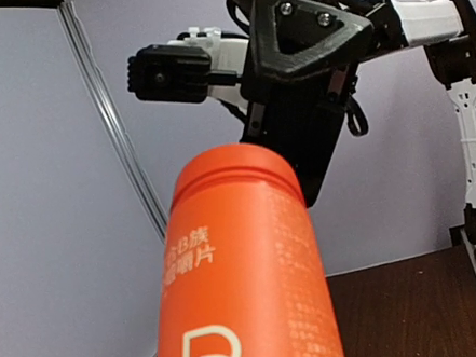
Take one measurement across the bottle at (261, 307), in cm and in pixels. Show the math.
Physical size ~ 4.5 cm
Endpoints: (161, 307), (331, 307)
Size in pixels = 331 - 161 = 170 px
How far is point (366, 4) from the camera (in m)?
0.28
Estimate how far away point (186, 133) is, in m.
0.87
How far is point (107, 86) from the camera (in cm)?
88.9
